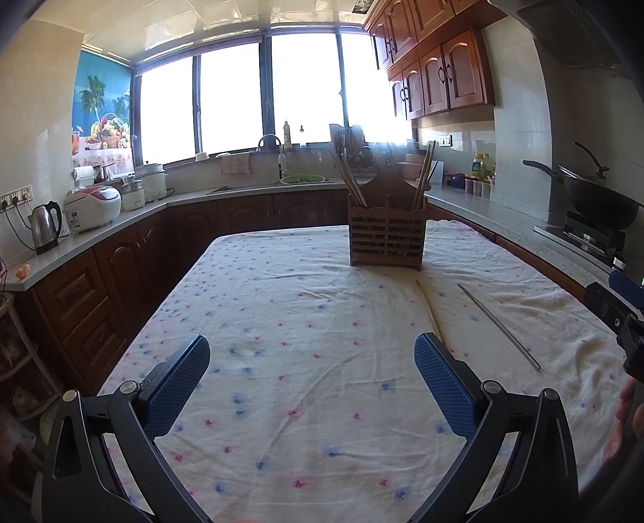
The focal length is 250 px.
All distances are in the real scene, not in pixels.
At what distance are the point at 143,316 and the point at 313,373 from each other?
124.2cm

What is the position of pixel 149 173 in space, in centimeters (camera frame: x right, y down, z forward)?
(-122.1, -68.9, 151.7)

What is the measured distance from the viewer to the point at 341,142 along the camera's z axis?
162.3 centimetres

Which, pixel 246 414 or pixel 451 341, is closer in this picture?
pixel 246 414

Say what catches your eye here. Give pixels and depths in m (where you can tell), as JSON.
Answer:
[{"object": "kettle", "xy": [44, 226]}, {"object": "desk", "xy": [282, 322], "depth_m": 0.325}]

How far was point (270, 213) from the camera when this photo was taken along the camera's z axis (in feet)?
4.81

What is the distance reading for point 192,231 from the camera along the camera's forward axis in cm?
147.6

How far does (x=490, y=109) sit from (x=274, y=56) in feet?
6.02

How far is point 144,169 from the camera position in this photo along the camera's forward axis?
4.913ft

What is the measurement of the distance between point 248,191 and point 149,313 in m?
0.91

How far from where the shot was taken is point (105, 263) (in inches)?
32.60

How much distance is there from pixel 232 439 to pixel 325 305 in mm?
230

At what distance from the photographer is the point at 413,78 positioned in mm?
1258

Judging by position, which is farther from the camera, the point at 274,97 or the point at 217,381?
the point at 274,97

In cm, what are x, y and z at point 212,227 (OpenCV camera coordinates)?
(-61.7, -23.1, 147.9)

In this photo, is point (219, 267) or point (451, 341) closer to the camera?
point (451, 341)

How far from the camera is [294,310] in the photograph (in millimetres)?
350

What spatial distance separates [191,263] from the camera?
1.56 meters
